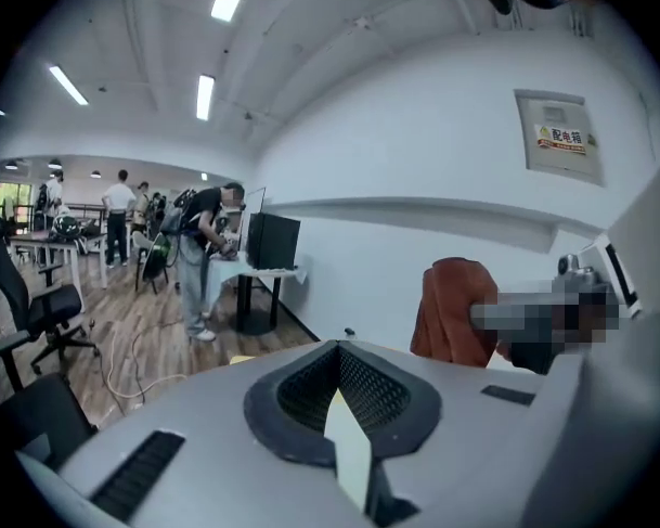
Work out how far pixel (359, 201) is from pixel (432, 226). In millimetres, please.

632 millimetres

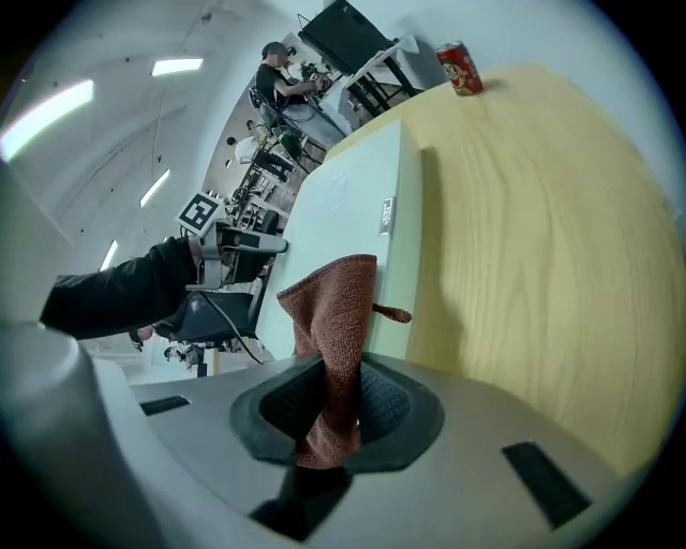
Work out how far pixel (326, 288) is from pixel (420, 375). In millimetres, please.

76 millimetres

